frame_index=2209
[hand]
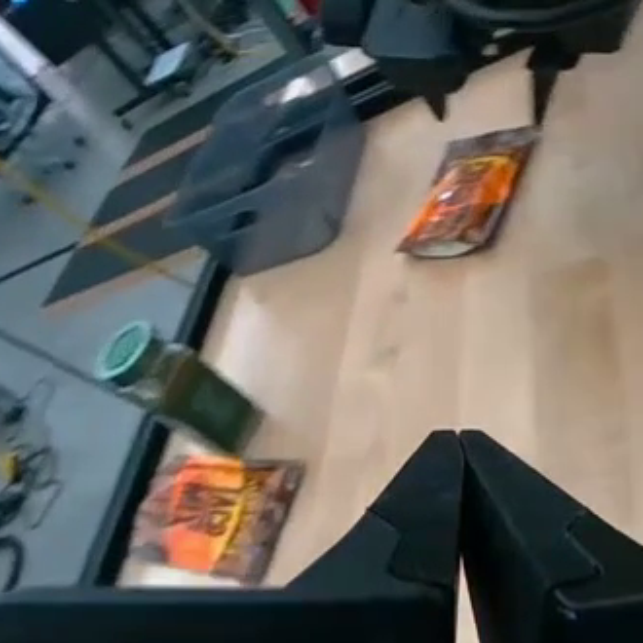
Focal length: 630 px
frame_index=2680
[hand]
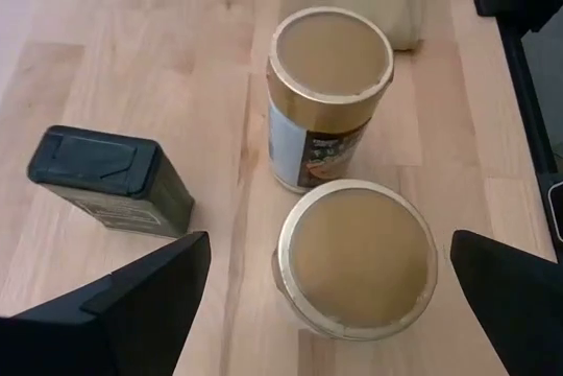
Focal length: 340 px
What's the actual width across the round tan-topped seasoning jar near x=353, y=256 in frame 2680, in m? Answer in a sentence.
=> The real width of the round tan-topped seasoning jar near x=353, y=256 in frame 2680 is roughly 0.058 m.
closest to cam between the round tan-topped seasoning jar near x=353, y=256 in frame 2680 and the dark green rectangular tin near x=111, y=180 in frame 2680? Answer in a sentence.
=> Checking the round tan-topped seasoning jar near x=353, y=256 in frame 2680 against the dark green rectangular tin near x=111, y=180 in frame 2680, the one with less depth is the round tan-topped seasoning jar.
